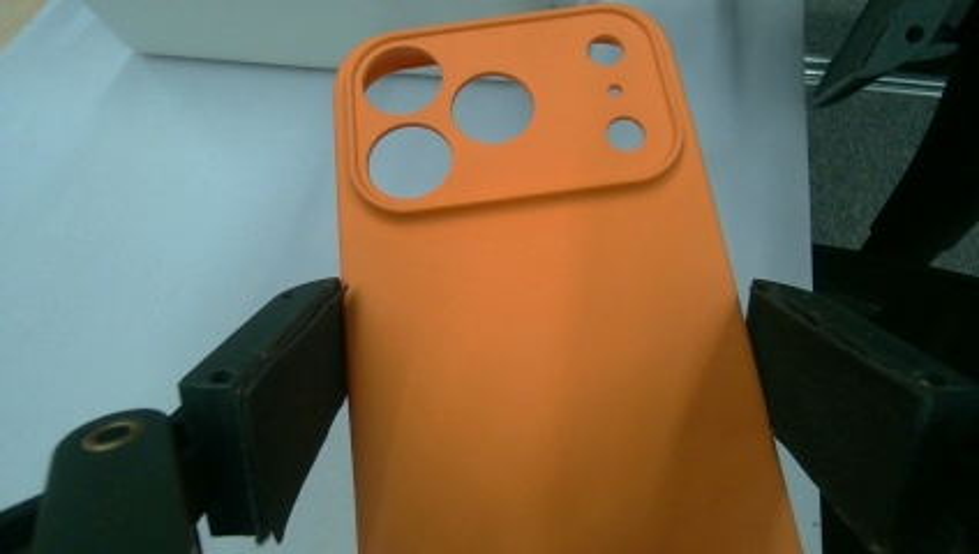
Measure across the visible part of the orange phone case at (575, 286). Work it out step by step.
Real size ≈ 6.8 cm
Endpoints: (348, 301), (733, 277)
Apparent size = √((733 − 348)² + (301 − 277)²) = 386 px
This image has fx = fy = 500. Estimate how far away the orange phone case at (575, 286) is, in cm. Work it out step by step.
Distance = focal length × real size / apparent size = 500 × 6.8 / 386 = 8.8 cm
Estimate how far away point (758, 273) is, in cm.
21.6
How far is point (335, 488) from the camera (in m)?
0.194
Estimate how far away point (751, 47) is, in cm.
27.3
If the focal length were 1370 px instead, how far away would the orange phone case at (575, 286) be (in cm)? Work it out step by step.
Distance = focal length × real size / apparent size = 1370 × 6.8 / 386 = 24.1 cm
